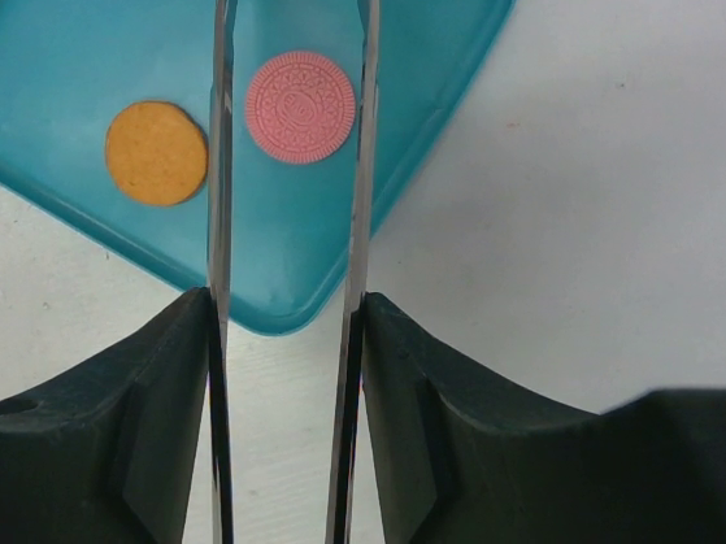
Q1. How wide should I open the fingers to get around the orange round cookie at (155,148)? I need it in centimeters. Tell me briefly.
A1. I'd estimate 4.2 cm.

Q2. Does the pink cookie at (300,99) fit in 6.8 cm of space side to side? Yes or no?
A2. yes

Q3. How far apart are the pink cookie at (300,99) and the orange round cookie at (155,148) in real space, point to point? I need it in centimeters. Tell me briefly.
A3. Best guess: 6.3 cm.

